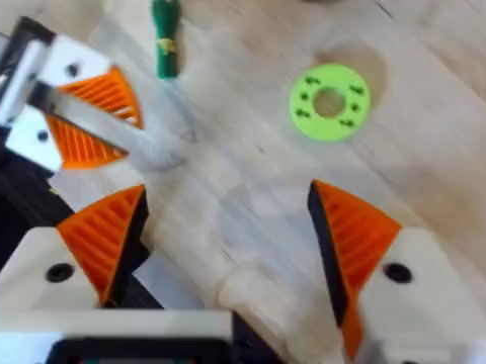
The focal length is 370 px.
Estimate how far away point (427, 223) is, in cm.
42.9
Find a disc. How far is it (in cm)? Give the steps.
Pixel: (331, 103)
Edges: (290, 102), (370, 102)
Apparent span = 370 - 290 = 80 px
Physical span: about 8.8 cm
Depth = focal length * physical span / apparent span = 370 * 8.8 / 80 = 40.7 cm
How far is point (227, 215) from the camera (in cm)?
47.0
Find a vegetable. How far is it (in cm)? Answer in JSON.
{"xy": [165, 37], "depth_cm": 45.3}
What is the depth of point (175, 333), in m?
0.11
